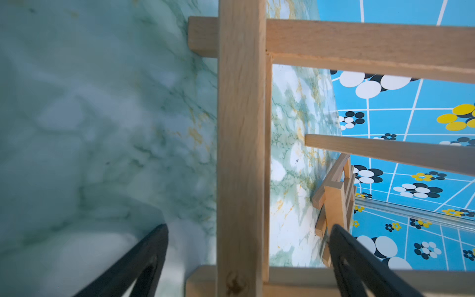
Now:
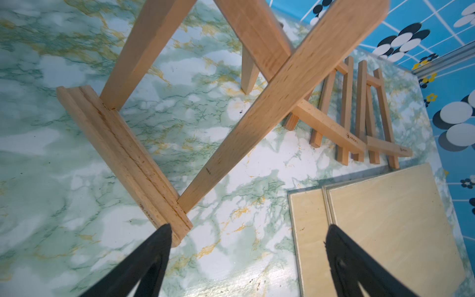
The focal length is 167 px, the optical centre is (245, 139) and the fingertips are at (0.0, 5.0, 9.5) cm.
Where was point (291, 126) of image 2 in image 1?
[319, 205]
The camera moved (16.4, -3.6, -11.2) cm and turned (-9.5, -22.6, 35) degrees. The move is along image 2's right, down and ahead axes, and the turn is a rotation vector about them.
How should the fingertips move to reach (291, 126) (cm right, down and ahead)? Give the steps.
Match in image 1: (319, 205)
Lens distortion: small
Without the rotation = (319, 205) rotated by (9.5, 22.6, -35) degrees = (441, 99)
Disparity in x = 441 − 291 = 150 px
Pixels from centre = 441 − 245 = 196 px
Depth = (focal length × move right − pixels from centre × move ahead) ÷ disparity = (167 × 16.4 − 196 × (-11.2)) ÷ 150 = (2738.8 − (-2195.2)) ÷ 150 = 4934 ÷ 150 = 32.9 cm
Right of the camera ≈ 9.1 cm
Down from the camera ≈ -2.4 cm
Offset = (right, down, depth) − fingertips = (9.1, -2.4, 32.9) − (0.0, 5.0, 9.5) = (9.1, -7.4, 23.4) cm
Between the fingers? no
